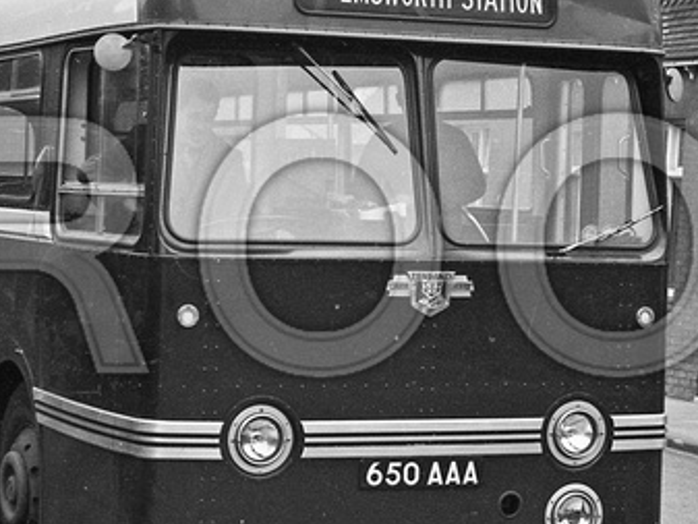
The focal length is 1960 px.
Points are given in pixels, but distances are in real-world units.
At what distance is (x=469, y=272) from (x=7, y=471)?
8.72 feet

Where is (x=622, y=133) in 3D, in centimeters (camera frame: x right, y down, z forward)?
(120, -56, 863)

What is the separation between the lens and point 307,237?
8.08 metres

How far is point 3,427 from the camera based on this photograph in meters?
9.67

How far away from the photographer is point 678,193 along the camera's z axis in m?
25.1

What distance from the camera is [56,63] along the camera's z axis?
9114mm

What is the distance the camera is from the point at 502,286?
8.39 metres

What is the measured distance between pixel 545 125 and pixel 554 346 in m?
0.96

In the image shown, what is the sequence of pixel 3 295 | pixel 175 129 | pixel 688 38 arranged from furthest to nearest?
pixel 688 38 > pixel 3 295 > pixel 175 129

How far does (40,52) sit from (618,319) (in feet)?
9.99

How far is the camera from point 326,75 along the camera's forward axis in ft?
26.7

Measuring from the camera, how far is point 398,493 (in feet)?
26.8

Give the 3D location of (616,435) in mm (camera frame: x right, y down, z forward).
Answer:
(1165, 759, 8597)

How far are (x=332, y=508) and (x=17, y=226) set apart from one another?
2.41 meters

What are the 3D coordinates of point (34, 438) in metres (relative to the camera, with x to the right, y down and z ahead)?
(-1.47, 0.82, 9.13)

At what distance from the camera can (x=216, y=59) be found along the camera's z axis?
315 inches

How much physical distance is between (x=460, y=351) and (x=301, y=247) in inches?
33.1

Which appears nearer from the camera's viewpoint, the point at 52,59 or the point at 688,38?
the point at 52,59

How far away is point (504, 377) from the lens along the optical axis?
839 cm

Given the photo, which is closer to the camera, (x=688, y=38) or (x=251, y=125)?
(x=251, y=125)

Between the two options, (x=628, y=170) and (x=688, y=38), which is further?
(x=688, y=38)

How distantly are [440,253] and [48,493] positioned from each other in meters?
2.12

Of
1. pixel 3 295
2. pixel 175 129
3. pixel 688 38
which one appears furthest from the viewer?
pixel 688 38
